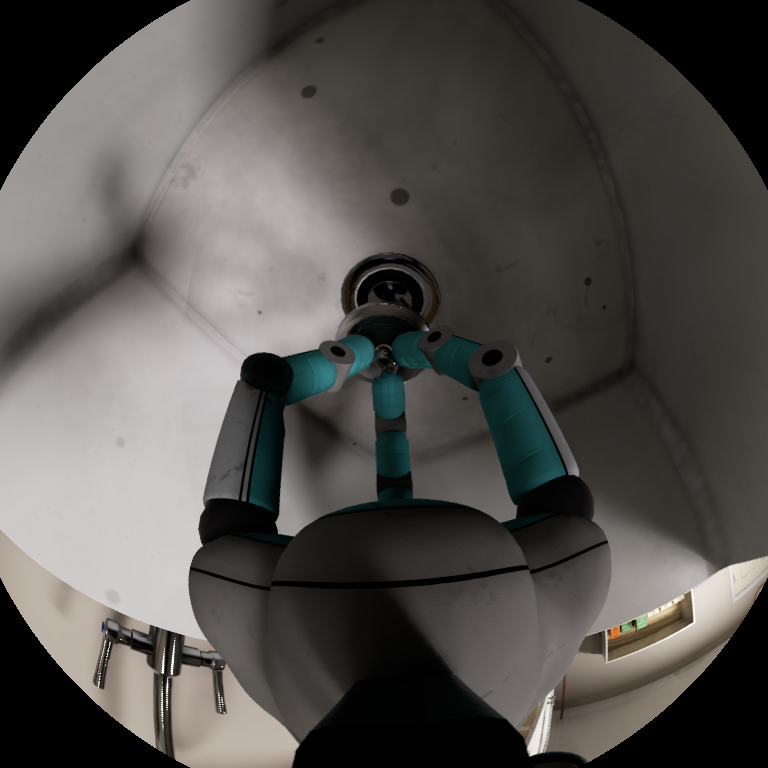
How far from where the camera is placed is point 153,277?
0.647 feet

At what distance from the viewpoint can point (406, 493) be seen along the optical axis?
14.1 centimetres

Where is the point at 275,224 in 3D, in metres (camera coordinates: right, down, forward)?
(-0.092, -0.135, 0.178)

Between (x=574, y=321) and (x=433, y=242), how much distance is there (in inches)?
6.91

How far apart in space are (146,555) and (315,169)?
13.53 inches

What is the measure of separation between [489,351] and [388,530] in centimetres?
8.8

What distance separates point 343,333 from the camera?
166 mm

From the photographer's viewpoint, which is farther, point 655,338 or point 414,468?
point 414,468

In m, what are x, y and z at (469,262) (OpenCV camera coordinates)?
(0.073, -0.104, 0.196)

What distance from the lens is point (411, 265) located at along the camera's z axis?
0.662ft

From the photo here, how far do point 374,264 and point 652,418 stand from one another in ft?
1.246

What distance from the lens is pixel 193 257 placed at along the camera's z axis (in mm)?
191

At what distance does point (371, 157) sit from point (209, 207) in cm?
15.0

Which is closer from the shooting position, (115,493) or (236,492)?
(236,492)

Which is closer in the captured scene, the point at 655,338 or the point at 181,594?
the point at 181,594

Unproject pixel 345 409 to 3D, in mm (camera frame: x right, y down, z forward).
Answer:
(-51, 34, 339)

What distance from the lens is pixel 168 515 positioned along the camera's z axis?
0.498 ft

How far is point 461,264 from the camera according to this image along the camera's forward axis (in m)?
0.198

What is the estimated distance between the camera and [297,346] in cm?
26.9

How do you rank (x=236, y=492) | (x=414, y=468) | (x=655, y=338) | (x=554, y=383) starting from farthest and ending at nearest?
(x=414, y=468), (x=554, y=383), (x=655, y=338), (x=236, y=492)

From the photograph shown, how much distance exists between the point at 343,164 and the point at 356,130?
0.100ft

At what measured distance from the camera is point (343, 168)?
147 mm

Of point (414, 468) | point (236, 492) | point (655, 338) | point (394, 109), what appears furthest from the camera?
point (414, 468)
